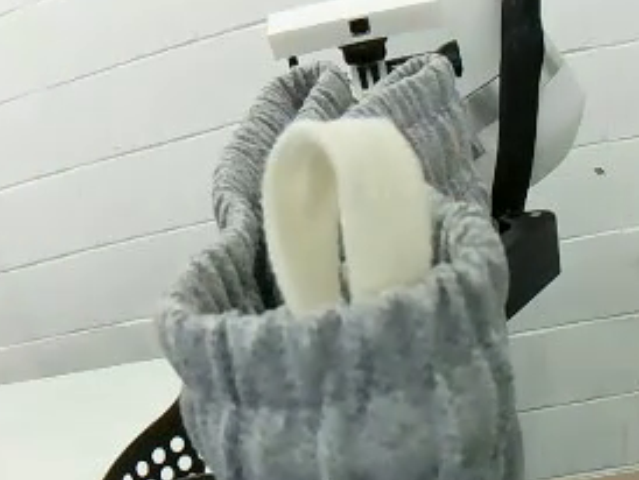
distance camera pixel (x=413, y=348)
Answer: Its depth is about 0.3ft.
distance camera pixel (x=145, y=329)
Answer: Its depth is about 6.3ft.
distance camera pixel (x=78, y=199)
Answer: Its depth is about 6.2ft.
